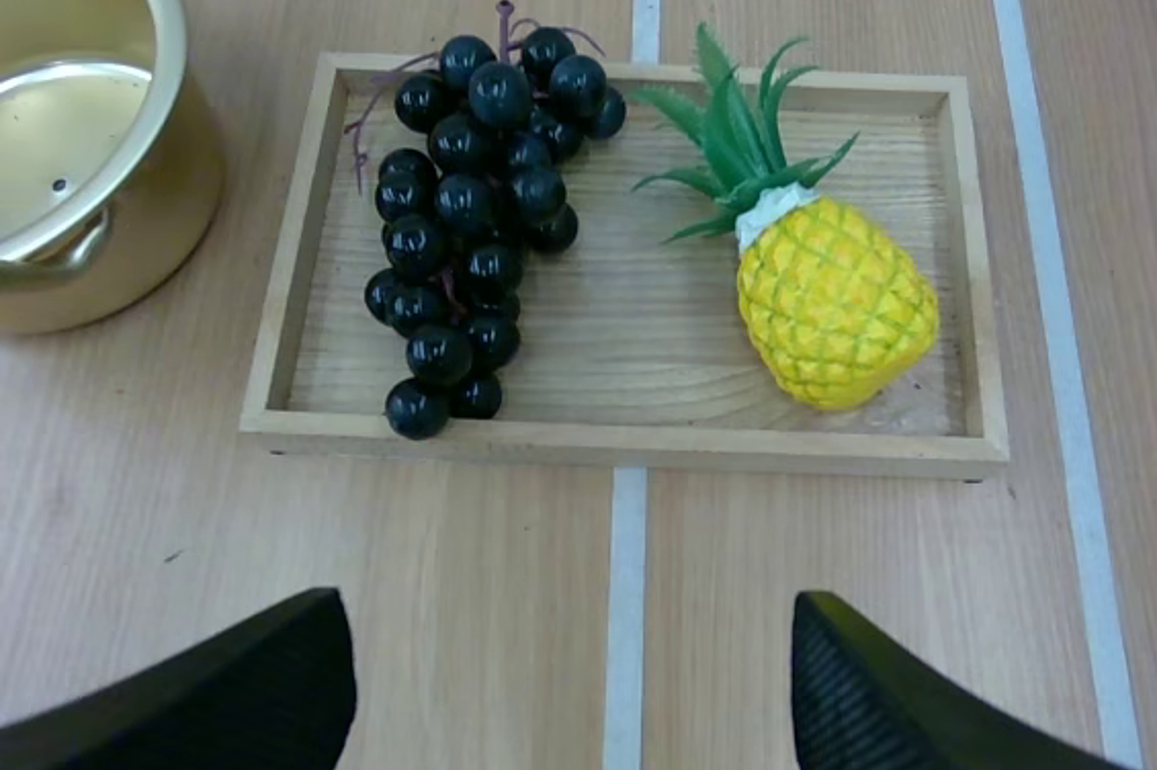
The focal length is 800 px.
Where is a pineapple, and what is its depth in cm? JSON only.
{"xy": [834, 300], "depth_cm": 24.2}
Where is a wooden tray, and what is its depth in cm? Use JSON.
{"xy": [635, 369], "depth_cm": 29.4}
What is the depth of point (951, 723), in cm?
7.4
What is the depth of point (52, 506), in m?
0.284
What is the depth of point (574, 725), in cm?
26.2
